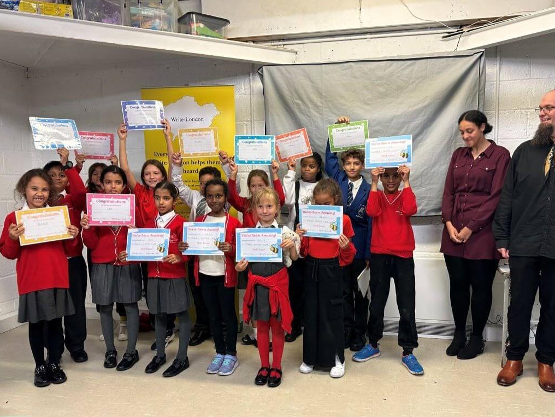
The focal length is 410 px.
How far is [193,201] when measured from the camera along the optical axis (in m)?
3.02

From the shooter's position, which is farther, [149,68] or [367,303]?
[149,68]

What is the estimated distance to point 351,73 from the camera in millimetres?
3166

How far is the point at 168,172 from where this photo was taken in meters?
3.07

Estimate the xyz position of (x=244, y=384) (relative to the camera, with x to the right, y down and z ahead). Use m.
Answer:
(-0.20, 1.04, 2.45)

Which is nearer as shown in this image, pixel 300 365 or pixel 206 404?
pixel 206 404

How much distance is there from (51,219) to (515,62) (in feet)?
11.0

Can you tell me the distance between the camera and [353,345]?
285cm

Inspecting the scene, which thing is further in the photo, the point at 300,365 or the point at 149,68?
the point at 149,68

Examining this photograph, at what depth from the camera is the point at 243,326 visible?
336 cm

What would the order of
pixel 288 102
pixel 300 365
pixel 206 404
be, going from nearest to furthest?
1. pixel 206 404
2. pixel 300 365
3. pixel 288 102

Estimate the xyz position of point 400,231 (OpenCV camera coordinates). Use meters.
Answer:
(0.77, 0.15, 2.55)

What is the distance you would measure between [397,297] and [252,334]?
48.0 inches

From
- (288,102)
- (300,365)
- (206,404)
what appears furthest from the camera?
(288,102)

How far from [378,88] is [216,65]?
1.40 m

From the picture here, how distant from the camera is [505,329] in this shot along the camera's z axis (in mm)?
2652

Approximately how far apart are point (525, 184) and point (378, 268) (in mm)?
979

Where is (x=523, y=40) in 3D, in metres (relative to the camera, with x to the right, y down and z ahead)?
(1.83, -1.25, 3.01)

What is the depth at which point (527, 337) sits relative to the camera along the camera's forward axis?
2416 millimetres

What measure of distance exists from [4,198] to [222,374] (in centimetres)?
254

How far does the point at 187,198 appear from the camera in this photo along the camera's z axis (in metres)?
3.00

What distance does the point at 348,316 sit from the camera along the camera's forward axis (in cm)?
283

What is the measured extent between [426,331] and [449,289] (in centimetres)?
42
